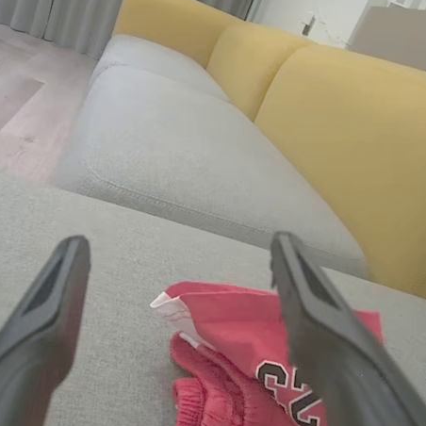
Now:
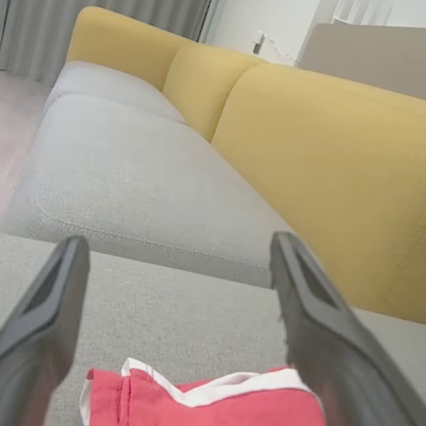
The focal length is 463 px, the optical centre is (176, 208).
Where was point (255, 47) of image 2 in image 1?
[305, 28]
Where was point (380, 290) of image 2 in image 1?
[418, 275]
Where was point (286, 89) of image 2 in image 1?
[334, 71]
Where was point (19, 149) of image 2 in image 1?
[64, 118]
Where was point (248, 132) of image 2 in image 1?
[293, 113]
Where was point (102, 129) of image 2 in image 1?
[149, 101]
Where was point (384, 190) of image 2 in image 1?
out of view
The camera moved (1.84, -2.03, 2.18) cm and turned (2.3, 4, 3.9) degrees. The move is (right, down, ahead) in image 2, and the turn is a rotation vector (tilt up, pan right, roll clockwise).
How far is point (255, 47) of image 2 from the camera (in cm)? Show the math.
In image 1: (305, 28)
Lens distortion: small
Corrected for the turn = (305, 28) rotated by (-2.3, -4, -3.9) degrees = (258, 45)
Parallax in x = 258 - 255 = 3 px, too small to triangulate
Depth: about 244.7 cm
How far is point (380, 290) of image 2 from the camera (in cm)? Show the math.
In image 1: (418, 275)
Lens distortion: small
Corrected for the turn = (418, 275) rotated by (-2.3, -4, -3.9) degrees = (384, 276)
Parallax in y = 276 - 290 = -14 px
Pixels from centre = 276 - 208 = 68 px
Depth = (focal length * move down - pixels from centre * move ahead) / parallax = (463 * (-2.03) - 68 * 2.18) / (-14) = (-939.89 - 148.24) / (-14) = -1088.13 / (-14) = 77.7 cm
